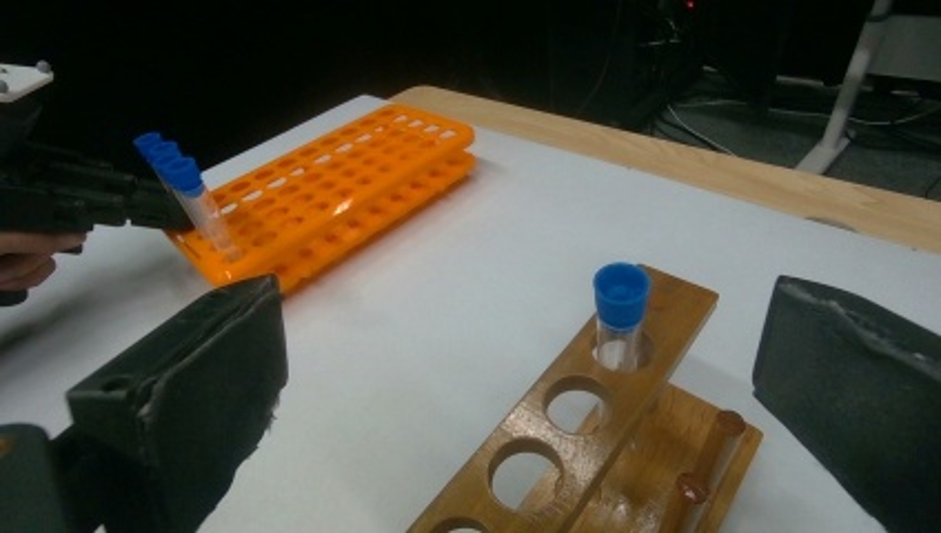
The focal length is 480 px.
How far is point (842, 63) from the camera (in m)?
1.738
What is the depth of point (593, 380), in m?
0.167
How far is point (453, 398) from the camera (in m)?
0.271
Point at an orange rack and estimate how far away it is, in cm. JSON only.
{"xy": [318, 200], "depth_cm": 36.7}
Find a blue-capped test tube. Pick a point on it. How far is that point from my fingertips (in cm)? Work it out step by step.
Where the fingertips would meet: at (507, 294), depth: about 11.2 cm
Blue-capped test tube: at (622, 280), depth: about 14.9 cm
Ahead = object depth - fingertip depth = 14.9 - 11.2 = 3.7 cm
Right of the fingertips: about 3.8 cm
Down from the fingertips: about -0.2 cm
Total distance = sqrt(ahead^2 + right^2 + down^2) = sqrt(3.7^2 + 3.8^2 + (-0.2)^2) = 5.3 cm
